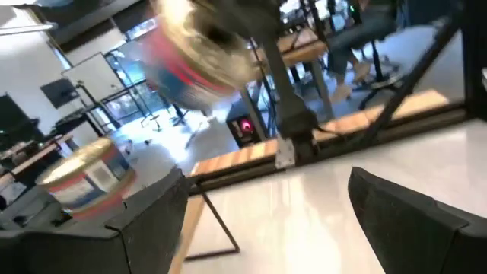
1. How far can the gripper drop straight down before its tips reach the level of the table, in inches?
12.3 inches
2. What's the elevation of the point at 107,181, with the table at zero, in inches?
11.2 inches
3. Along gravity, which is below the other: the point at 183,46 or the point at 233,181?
the point at 233,181
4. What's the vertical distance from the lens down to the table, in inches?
15.0 inches
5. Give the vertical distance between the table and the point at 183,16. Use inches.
15.3 inches
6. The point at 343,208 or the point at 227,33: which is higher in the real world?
the point at 227,33
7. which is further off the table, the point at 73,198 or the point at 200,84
the point at 200,84
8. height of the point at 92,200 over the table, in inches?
10.9 inches
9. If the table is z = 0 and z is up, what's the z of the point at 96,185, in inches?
11.4 inches
